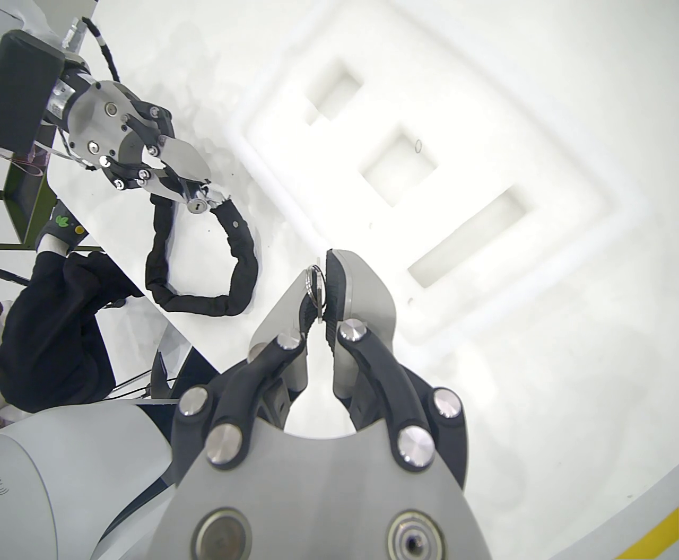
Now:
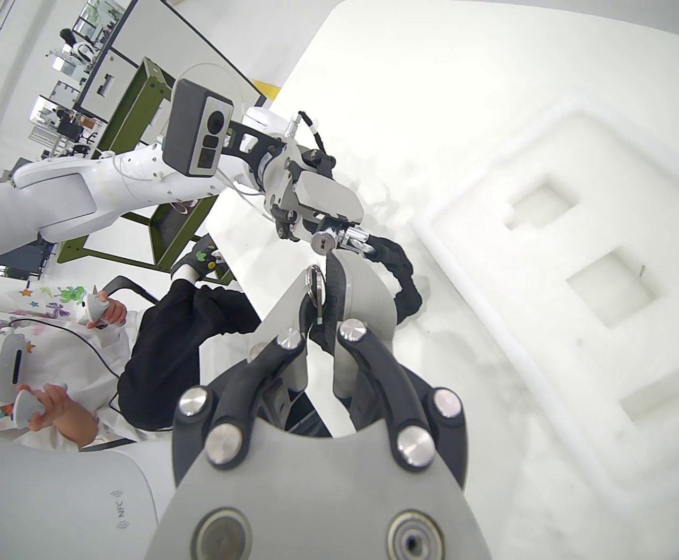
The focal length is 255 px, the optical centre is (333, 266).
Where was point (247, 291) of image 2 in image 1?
[106, 249]
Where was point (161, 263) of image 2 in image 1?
[27, 240]
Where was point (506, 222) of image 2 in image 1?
[305, 117]
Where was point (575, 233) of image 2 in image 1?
[364, 119]
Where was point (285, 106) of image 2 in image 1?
[103, 20]
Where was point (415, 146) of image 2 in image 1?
[233, 47]
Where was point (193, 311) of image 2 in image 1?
[65, 284]
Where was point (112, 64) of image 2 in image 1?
out of view
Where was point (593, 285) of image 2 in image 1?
[383, 169]
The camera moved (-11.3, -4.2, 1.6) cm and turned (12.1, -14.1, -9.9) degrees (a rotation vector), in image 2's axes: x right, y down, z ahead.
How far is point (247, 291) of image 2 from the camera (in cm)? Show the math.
Same point in image 1: (106, 249)
Lens distortion: too large to triangulate
Estimated depth ≈ 50.0 cm
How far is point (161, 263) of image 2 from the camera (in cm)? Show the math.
Same point in image 1: (27, 240)
Lens distortion: too large to triangulate
Estimated depth ≈ 111.3 cm
